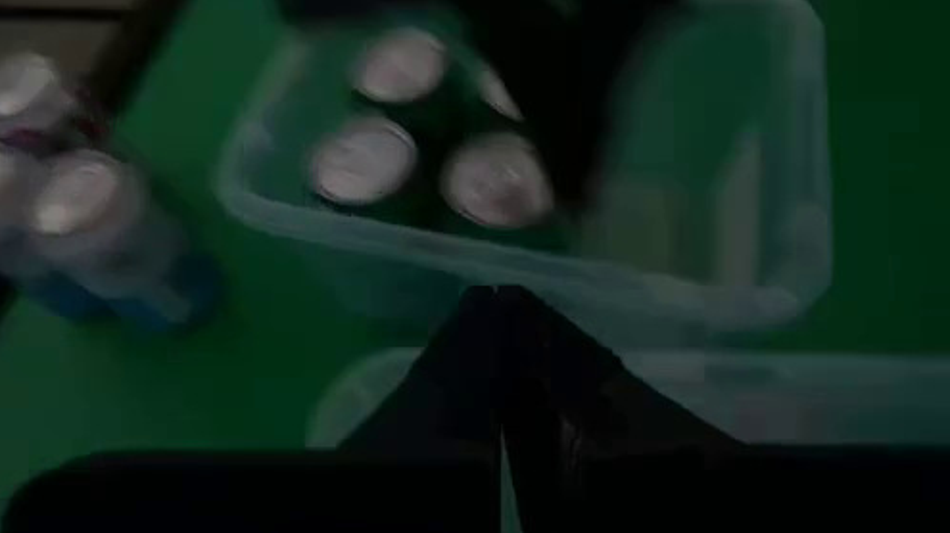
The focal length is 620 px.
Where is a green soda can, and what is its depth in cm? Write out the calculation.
Location: (409, 79)
Opposite edges: (367, 49), (461, 112)
Apparent size = sqrt((461 - 367)**2 + (112 - 49)**2) = 113 px
Actual size ~ 6.6 cm
Distance = focal length * actual size / apparent size = 620 * 6.6 / 113 = 36.2 cm
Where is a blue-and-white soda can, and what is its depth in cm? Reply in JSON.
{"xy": [110, 238], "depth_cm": 33.2}
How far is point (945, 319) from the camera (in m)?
0.360
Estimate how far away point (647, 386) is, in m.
0.067
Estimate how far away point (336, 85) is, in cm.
35.2
